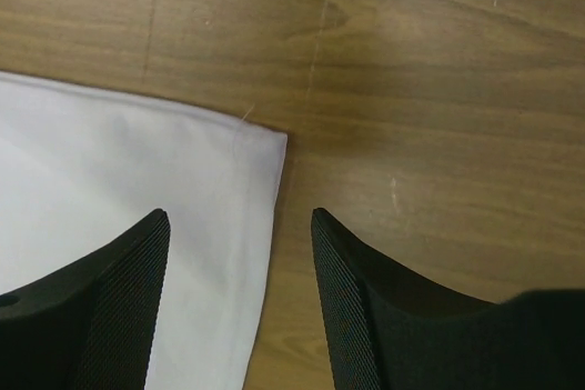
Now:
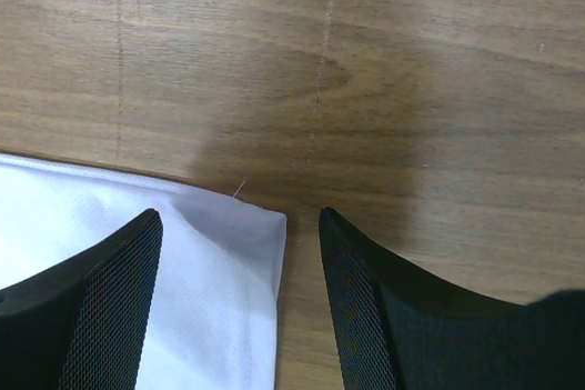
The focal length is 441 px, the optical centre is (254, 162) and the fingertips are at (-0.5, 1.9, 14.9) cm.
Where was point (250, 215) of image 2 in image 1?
[256, 134]
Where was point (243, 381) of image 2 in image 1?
[238, 288]
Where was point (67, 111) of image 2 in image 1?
[100, 40]
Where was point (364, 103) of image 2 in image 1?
[357, 41]
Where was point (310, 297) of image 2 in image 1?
[301, 212]
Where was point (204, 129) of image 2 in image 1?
[222, 59]
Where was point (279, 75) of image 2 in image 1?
[289, 14]
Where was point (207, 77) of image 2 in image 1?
[228, 14]
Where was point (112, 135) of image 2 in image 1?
[140, 62]
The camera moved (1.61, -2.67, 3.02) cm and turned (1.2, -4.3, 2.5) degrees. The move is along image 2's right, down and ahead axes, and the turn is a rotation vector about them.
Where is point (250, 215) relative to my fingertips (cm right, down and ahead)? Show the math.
Same point in image 1: (256, 134)
Lens distortion: small
With the camera's turn undone = (256, 134) rotated by (-1.2, 4.3, -2.5) degrees = (288, 142)
Shift in y = 142 - 215 = -73 px
Pixels from centre = 142 - 162 = -20 px
Depth = (focal length * move down - pixels from centre * move ahead) / shift = (441 * (-2.67) - (-20) * 3.02) / (-73) = (-1177.47 - (-60.4)) / (-73) = -1117.07 / (-73) = 15.3 cm
Right of the camera = (x - centre x) * depth / focal length = (250 - 254) * 15.3 / 441 = -0.1 cm
Down from the camera = (y - centre y) * depth / focal length = (215 - 162) * 15.3 / 441 = 1.8 cm
From the fingertips = (right, down, depth) - fingertips = (-0.1, 1.8, 15.3) - (-0.5, 1.9, 14.9) = (0.4, -0.1, 0.4) cm
Would closing now pinch that exact spot? yes
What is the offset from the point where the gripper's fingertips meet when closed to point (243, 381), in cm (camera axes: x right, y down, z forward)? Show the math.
Same point in image 1: (238, 288)
Lens distortion: small
With the camera's turn undone = (238, 288) rotated by (-1.2, 4.3, -2.5) degrees = (277, 298)
Shift in y = 298 - 381 = -83 px
Pixels from centre = 298 - 162 = 136 px
Depth = (focal length * move down - pixels from centre * move ahead) / shift = (441 * (-2.67) - 136 * 3.02) / (-83) = (-1177.47 - 410.72) / (-83) = -1588.19 / (-83) = 19.1 cm
Right of the camera = (x - centre x) * depth / focal length = (243 - 254) * 19.1 / 441 = -0.5 cm
Down from the camera = (y - centre y) * depth / focal length = (381 - 162) * 19.1 / 441 = 9.5 cm
From the fingertips = (right, down, depth) - fingertips = (-0.5, 9.5, 19.1) - (-0.5, 1.9, 14.9) = (0.0, 7.6, 4.2) cm
Would closing now pinch that exact spot? no
